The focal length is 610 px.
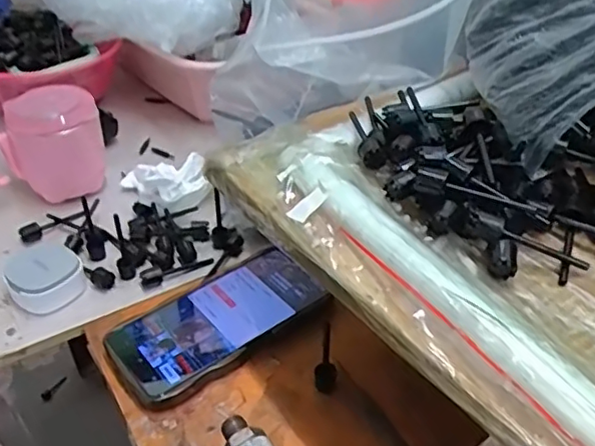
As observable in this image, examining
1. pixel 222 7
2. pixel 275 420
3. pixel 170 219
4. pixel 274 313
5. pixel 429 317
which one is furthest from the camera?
pixel 222 7

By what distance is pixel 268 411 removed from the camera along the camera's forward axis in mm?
404

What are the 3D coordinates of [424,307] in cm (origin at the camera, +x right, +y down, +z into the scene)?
(6.0, 4.0, 28.5)

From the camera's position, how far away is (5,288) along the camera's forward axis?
477 mm

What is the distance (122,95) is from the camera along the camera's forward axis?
2.463 ft

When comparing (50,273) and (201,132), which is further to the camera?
(201,132)

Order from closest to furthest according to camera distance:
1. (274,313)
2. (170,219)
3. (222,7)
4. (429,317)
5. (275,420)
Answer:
(429,317) < (275,420) < (274,313) < (170,219) < (222,7)

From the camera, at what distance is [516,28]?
0.372 metres

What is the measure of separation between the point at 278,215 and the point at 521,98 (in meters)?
0.154

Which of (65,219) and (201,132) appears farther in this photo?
(201,132)

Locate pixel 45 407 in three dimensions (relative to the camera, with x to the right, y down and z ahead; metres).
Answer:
(-0.517, 0.379, 1.243)

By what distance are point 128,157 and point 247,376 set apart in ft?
1.054

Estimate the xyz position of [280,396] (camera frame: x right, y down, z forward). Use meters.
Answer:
(-0.011, 0.119, 0.415)

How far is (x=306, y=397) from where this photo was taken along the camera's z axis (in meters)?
0.413

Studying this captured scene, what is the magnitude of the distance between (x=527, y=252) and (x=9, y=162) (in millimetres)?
458

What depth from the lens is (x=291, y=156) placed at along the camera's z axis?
0.370 metres

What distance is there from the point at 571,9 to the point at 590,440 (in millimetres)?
245

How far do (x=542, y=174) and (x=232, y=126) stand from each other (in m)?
0.304

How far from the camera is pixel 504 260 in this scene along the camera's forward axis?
0.298m

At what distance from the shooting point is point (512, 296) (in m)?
0.298

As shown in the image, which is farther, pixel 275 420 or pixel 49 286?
pixel 49 286

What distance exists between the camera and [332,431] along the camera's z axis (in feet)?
1.314

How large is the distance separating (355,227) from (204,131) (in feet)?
1.188
